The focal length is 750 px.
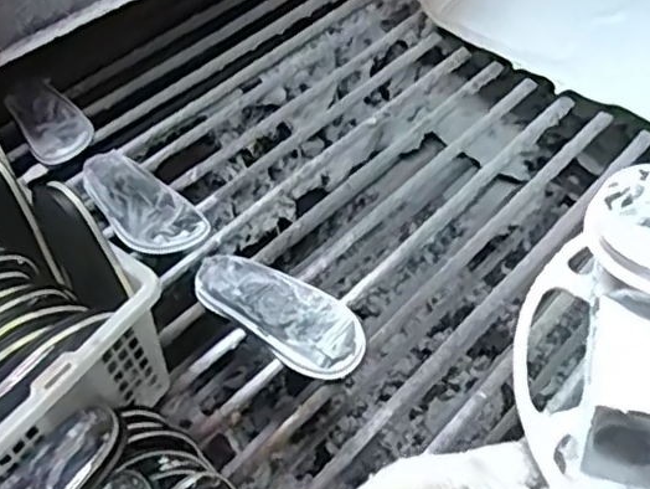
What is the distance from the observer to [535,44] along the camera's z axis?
1.123 metres

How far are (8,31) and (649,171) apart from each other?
0.852 m

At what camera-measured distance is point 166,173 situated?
113.3 cm

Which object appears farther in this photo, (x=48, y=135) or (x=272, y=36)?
(x=272, y=36)

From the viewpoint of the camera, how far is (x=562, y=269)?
50.5cm

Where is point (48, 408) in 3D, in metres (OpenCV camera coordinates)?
(-0.221, 0.130, 0.618)

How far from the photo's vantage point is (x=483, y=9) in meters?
1.184

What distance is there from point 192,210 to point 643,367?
0.706m

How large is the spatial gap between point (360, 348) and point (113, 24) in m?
0.831

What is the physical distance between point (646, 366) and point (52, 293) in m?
0.510

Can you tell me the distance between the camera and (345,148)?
134.6cm

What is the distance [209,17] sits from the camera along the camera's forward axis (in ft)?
4.418

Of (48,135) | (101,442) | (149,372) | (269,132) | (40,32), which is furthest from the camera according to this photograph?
(269,132)

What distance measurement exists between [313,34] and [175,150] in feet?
1.149

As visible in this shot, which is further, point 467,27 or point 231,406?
point 467,27

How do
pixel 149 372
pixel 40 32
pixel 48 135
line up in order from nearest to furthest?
pixel 149 372 < pixel 40 32 < pixel 48 135

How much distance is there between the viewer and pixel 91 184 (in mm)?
1026

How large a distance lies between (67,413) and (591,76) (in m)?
0.831

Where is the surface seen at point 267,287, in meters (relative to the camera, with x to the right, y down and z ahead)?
(-0.067, 0.049, 0.881)

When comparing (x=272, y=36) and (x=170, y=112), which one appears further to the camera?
(x=272, y=36)

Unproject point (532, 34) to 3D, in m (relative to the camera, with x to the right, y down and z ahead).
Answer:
(0.326, -0.329, 1.135)

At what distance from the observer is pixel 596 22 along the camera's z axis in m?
1.121

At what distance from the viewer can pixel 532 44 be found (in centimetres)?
112.6
